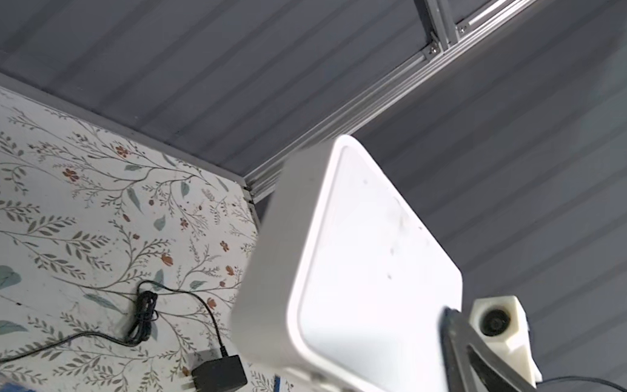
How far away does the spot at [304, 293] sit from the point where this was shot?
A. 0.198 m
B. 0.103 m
B. 0.103 m

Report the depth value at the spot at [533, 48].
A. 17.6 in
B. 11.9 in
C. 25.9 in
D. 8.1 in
C. 25.9 in

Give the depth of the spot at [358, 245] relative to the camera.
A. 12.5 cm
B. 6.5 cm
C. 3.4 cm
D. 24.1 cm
A. 12.5 cm

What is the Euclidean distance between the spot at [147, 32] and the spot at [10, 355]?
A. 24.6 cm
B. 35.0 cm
B. 35.0 cm

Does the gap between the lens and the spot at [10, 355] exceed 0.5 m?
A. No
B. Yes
A. No

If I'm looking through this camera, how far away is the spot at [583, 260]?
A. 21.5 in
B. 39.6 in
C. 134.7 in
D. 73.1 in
A. 21.5 in

